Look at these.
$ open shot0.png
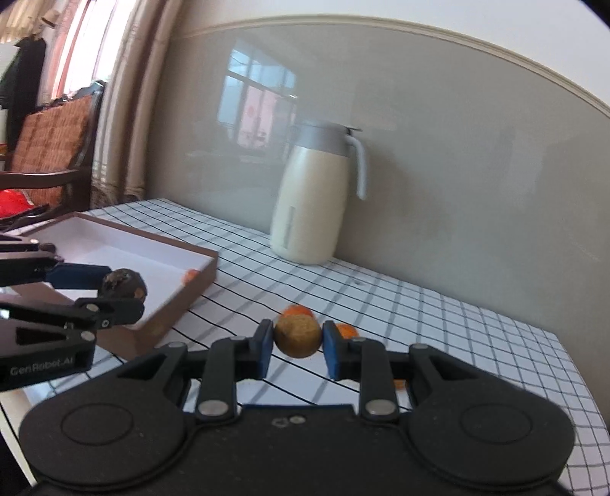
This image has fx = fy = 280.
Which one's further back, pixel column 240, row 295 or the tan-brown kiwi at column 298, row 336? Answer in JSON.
{"answer": "pixel column 240, row 295"}
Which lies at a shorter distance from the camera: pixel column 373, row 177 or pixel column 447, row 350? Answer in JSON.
{"answer": "pixel column 447, row 350"}
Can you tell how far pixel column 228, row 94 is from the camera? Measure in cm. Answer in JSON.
{"answer_cm": 65.4}
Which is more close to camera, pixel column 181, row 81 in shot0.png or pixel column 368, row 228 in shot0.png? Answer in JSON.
{"answer": "pixel column 368, row 228 in shot0.png"}
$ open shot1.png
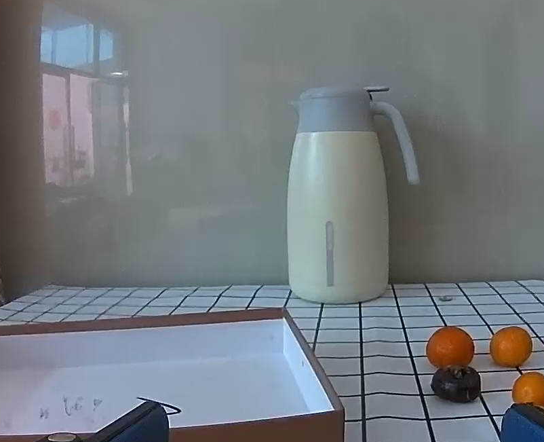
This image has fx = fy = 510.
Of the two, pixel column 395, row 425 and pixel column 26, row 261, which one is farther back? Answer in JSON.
{"answer": "pixel column 26, row 261"}
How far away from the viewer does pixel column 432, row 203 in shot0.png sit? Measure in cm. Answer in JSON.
{"answer_cm": 53.3}
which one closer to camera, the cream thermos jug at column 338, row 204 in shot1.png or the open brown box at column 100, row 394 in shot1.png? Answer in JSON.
{"answer": "open brown box"}
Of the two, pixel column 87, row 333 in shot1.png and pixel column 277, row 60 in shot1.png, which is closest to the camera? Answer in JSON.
{"answer": "pixel column 87, row 333 in shot1.png"}
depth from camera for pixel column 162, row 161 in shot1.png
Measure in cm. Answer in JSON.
{"answer_cm": 78.5}
